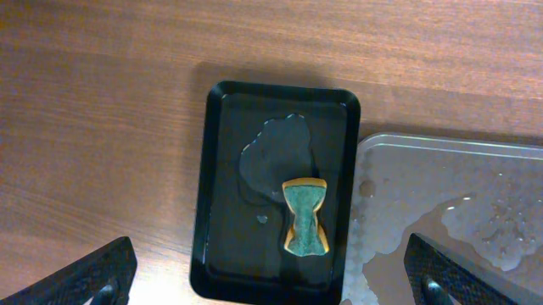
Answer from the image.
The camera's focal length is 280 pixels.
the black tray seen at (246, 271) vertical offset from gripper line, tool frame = Down by 0.236 m
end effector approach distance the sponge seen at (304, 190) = 0.210 m
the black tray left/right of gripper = Left
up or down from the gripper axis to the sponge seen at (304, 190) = Down
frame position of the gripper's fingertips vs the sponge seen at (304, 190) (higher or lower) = Lower
